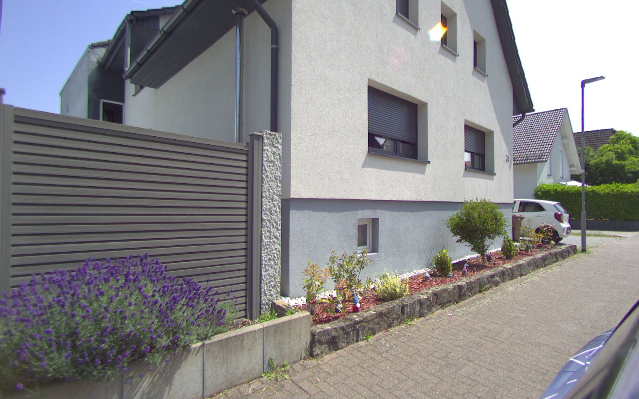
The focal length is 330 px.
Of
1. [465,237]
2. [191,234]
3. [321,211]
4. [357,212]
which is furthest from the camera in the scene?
[465,237]

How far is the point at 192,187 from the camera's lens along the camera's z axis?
2994 mm

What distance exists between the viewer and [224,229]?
3.19 meters

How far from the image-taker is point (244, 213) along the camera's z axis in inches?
133

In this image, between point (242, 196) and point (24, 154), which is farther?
point (242, 196)

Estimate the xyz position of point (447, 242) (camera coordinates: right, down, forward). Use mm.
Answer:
(2981, 1019, 7454)

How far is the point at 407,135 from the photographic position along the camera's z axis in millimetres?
6801

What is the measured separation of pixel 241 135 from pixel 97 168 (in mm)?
3081

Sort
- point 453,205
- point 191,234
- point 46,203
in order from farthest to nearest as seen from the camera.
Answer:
point 453,205 > point 191,234 > point 46,203

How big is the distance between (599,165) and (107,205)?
129 ft

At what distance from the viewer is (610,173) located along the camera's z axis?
29.6 m

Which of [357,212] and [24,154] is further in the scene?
[357,212]

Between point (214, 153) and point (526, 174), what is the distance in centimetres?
2512

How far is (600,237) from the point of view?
13.6m

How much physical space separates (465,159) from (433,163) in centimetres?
155

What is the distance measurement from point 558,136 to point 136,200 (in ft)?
101

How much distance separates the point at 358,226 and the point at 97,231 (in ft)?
12.3

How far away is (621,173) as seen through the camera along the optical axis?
29460 millimetres

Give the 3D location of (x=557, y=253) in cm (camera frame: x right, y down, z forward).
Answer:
(575, 132, 783)

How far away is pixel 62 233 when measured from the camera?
2366mm

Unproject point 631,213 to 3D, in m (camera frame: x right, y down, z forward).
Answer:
(17.92, 0.99, 18.73)

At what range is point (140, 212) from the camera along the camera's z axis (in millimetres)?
2699

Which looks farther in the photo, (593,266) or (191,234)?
(593,266)
